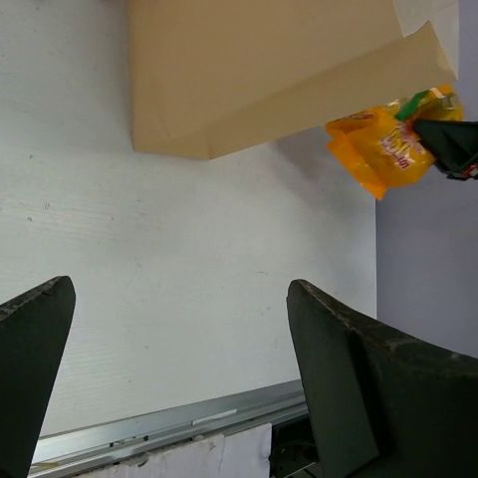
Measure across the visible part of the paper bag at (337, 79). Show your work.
True size ~ 28.0 cm
Edge pixels: (131, 79), (454, 79)
Size in the image = 454 - 131 = 323 px
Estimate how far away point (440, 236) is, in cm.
73.2
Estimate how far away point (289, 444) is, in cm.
53.8
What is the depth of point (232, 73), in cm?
29.2
